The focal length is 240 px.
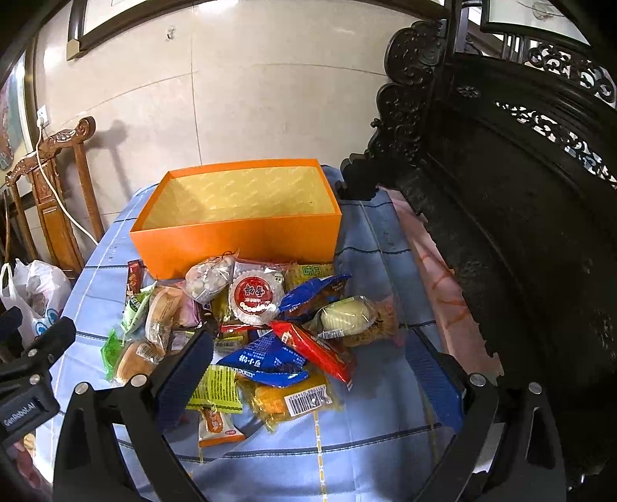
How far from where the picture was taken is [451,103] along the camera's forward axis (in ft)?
1.148

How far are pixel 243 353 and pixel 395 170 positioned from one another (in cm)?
52.4

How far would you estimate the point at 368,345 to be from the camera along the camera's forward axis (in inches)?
12.54

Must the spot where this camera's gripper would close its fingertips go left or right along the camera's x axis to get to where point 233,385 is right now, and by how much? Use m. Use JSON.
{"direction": "left", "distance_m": 0.086}

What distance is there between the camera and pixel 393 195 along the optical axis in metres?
0.589

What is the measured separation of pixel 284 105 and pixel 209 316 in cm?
49.5

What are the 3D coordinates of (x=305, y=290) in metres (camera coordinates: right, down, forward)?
(-0.004, 0.033, 0.272)

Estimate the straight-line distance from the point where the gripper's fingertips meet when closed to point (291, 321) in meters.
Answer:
0.145

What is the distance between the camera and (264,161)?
18.42 inches

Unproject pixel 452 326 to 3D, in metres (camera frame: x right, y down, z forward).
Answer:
(0.246, 0.111, 0.342)

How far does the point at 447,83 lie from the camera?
338mm

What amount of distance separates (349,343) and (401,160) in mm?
454

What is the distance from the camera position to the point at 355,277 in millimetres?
406

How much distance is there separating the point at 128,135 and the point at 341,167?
61.7cm

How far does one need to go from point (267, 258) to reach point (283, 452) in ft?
0.940

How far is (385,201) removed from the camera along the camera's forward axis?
1.870ft

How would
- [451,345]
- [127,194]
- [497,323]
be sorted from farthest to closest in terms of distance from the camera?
1. [127,194]
2. [451,345]
3. [497,323]

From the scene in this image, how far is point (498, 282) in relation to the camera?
277mm

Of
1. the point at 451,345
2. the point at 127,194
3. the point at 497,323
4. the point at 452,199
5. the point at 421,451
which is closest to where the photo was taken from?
the point at 421,451

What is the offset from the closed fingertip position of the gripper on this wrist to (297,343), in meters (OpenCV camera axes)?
(-0.014, 0.053, 0.121)

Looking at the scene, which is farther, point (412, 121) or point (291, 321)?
point (412, 121)

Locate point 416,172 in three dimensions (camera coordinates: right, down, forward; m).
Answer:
(0.267, -0.219, 0.517)

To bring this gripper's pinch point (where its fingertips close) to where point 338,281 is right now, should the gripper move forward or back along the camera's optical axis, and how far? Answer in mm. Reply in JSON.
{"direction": "forward", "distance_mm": 150}

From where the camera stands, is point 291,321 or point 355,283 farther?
point 355,283

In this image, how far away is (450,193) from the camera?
413mm

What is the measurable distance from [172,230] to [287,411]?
0.283m

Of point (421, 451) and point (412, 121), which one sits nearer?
point (421, 451)
